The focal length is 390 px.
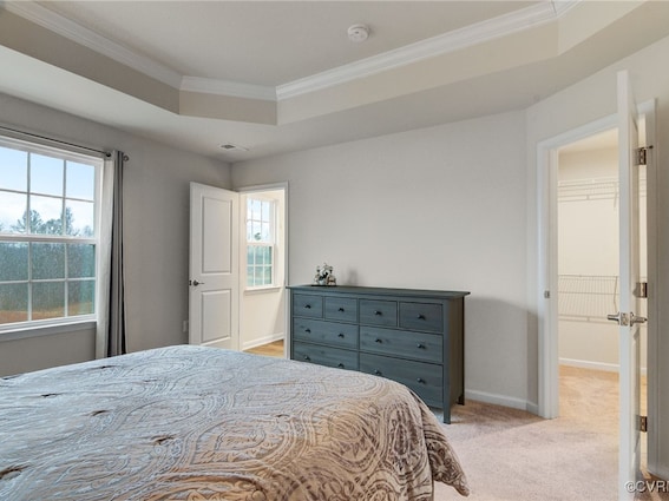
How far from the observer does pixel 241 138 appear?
384 centimetres

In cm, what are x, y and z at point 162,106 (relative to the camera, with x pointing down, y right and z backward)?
(-114, -137, -304)

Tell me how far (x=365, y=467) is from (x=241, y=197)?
407cm

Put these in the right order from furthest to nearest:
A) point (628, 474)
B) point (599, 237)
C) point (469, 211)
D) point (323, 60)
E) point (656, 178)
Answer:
point (599, 237) → point (469, 211) → point (323, 60) → point (656, 178) → point (628, 474)

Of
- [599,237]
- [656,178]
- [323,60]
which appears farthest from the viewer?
[599,237]

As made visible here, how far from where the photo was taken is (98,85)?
2627 mm

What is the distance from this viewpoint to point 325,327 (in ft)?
11.5

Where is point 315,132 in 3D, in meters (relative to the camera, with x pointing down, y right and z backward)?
(-1.11, -0.18, -3.68)

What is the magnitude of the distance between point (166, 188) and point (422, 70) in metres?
2.78

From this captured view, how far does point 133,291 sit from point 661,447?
409cm

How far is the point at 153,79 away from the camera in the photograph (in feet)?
9.70

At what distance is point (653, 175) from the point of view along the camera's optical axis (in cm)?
224

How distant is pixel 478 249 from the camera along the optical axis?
3380mm

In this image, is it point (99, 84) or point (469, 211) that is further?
point (469, 211)

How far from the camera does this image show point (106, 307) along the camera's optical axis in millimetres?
3364

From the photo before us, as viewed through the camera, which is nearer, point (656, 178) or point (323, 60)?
point (656, 178)

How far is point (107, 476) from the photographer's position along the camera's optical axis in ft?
2.85

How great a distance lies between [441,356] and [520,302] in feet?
2.77

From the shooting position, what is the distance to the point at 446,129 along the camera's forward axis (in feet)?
11.5

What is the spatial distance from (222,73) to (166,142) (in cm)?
124

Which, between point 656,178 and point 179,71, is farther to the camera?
point 179,71

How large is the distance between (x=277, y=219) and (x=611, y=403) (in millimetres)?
4508

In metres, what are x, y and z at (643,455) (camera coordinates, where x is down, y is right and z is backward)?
(1.25, 1.87, -2.43)
